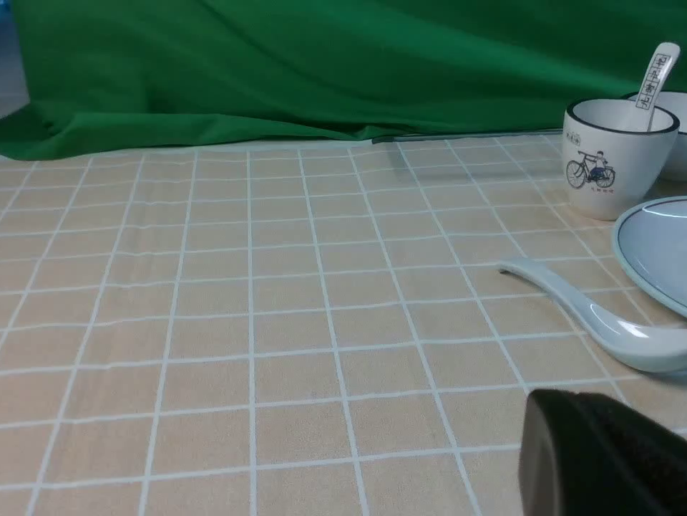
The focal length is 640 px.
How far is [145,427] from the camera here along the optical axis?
311 millimetres

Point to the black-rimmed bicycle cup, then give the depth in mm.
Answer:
(614,168), 458 mm

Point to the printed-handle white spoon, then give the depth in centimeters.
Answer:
(657,71), 48.3 centimeters

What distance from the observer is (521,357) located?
360 millimetres

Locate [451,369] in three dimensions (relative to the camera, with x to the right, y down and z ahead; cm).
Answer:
(5.8, 6.0, 35.1)

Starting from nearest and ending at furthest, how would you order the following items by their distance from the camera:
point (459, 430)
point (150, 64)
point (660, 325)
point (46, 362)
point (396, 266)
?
point (459, 430), point (46, 362), point (660, 325), point (396, 266), point (150, 64)

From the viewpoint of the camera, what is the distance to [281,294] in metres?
0.41

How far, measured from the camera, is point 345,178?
1.829 feet

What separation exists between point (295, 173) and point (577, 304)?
272 millimetres

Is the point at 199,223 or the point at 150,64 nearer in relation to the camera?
the point at 199,223

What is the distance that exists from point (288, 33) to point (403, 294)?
0.30 m

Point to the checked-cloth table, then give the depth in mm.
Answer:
[156, 322], 382 mm

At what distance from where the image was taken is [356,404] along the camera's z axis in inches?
12.85

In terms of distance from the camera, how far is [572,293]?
0.40 metres

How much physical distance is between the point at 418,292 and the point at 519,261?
73mm

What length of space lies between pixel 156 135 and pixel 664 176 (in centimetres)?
44.8

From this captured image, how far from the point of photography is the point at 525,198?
1.731 ft

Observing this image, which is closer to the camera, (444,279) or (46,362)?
(46,362)

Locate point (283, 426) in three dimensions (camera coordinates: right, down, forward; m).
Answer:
(-0.029, 0.082, 0.313)

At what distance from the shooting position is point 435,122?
2.090 ft
